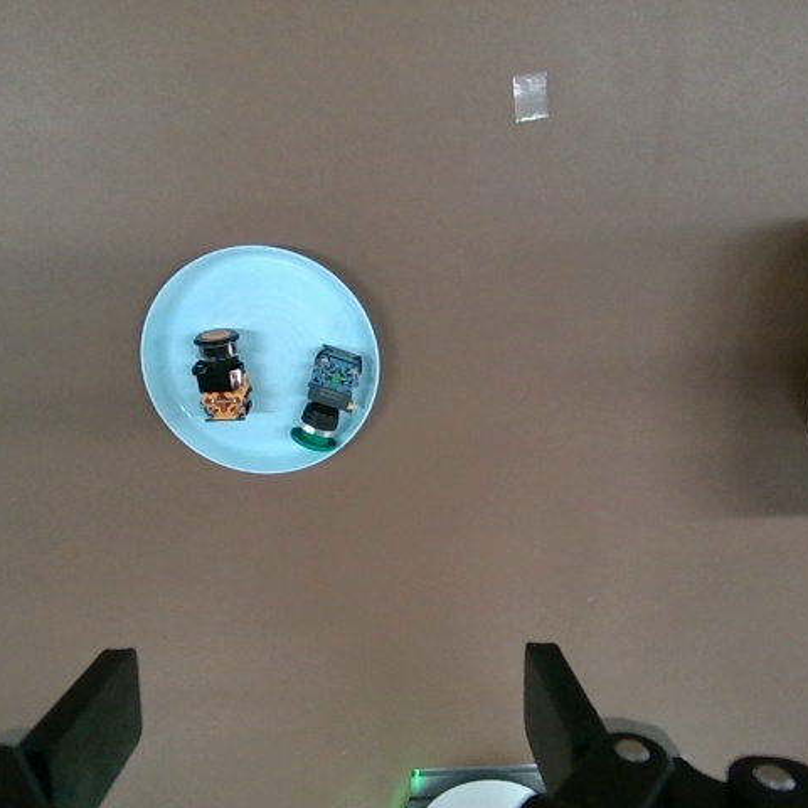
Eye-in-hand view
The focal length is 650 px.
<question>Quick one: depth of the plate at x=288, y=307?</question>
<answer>roughly 50.5 cm</answer>
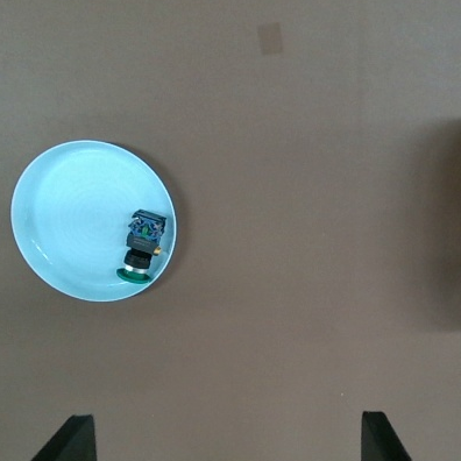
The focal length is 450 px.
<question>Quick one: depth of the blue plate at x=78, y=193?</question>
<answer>roughly 51.1 cm</answer>
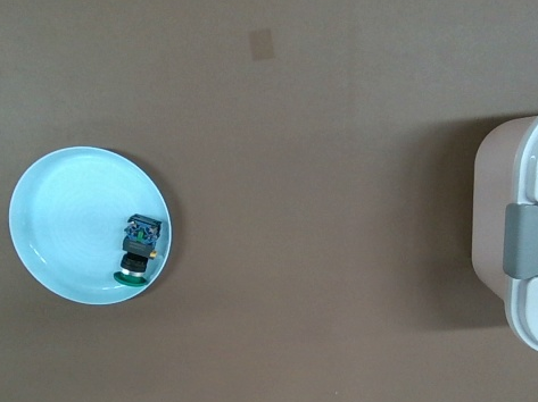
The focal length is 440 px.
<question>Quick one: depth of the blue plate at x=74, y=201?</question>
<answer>roughly 50.9 cm</answer>
